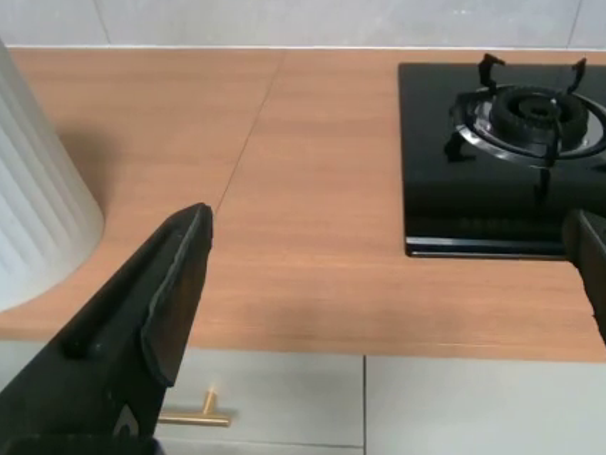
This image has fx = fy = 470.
### how far away is the stove @ (588, 161) from the camera in this shot
Estimated at 45.9 centimeters.

### depth from camera for the spot at (267, 72)
It's roughly 66.2 centimeters from the lens.

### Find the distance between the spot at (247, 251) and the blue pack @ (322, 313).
I don't see the blue pack anywhere in the frame.

